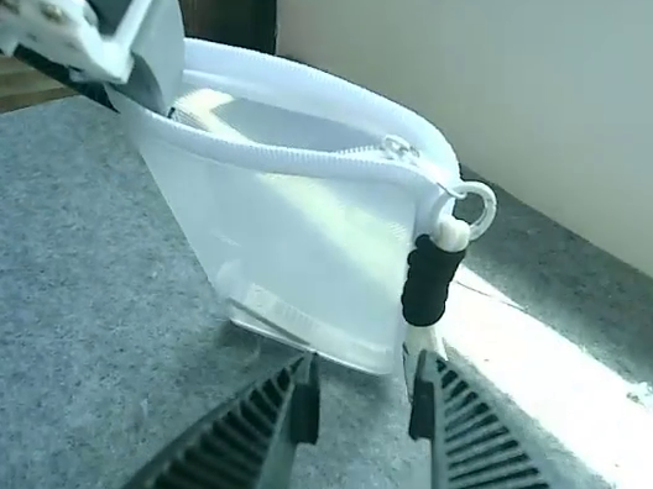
(1) Point (375,138): less than 400 mm from camera? Answer yes or no.
Solution: yes
(2) Can you measure point (176,380) to point (518,394), in mm? Just the number.
Solution: 216
(3) What's the depth to point (74,48), in mm? Just the number.
Solution: 140
(4) Estimate the distance from the camera to point (607,84). Report lengths in mm. Just the number.
Solution: 417
(5) Could you estimate how much farther point (334,72) is from the camera than point (518,394), in mm? Just the number.
Solution: 318
